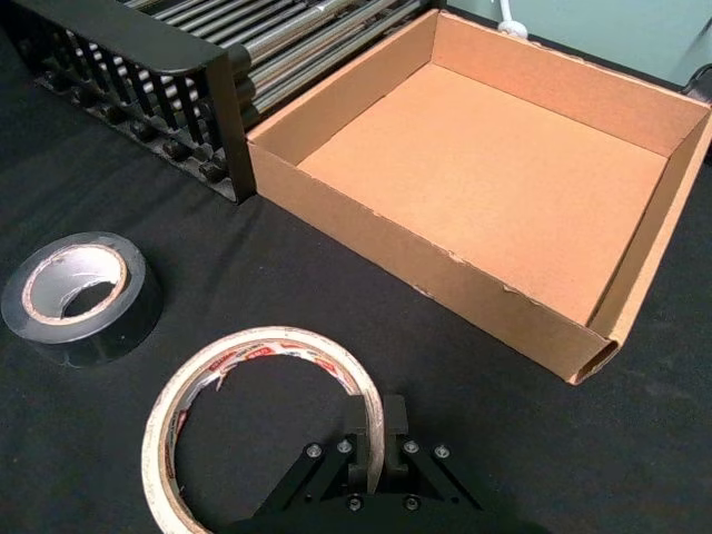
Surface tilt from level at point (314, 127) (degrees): 88 deg
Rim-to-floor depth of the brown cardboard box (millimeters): 38 mm
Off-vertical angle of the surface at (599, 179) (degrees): 89 deg
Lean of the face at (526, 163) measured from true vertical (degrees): 90 deg
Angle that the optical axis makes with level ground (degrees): 53 deg
